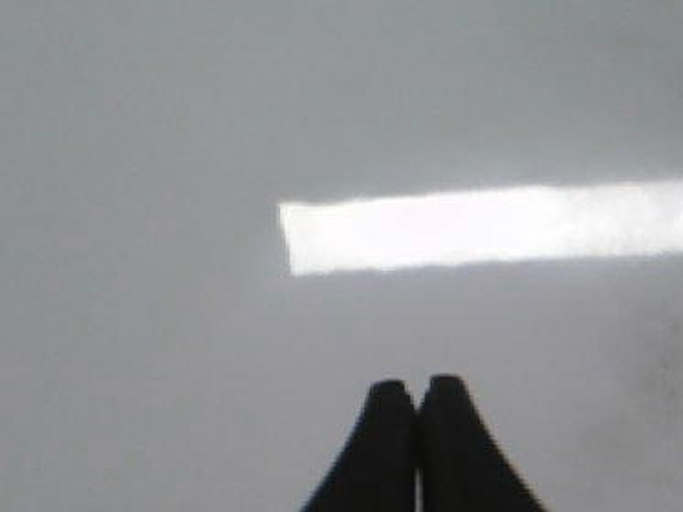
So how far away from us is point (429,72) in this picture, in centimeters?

Close to 31.7 cm.

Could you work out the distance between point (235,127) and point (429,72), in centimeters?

They're about 7.2 cm apart.

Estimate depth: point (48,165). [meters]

Point (48,165) sits about 0.320 m away.

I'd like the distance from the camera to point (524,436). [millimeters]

274 mm.

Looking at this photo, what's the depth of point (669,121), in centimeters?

30.0 cm.

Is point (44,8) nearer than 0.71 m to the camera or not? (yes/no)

Yes

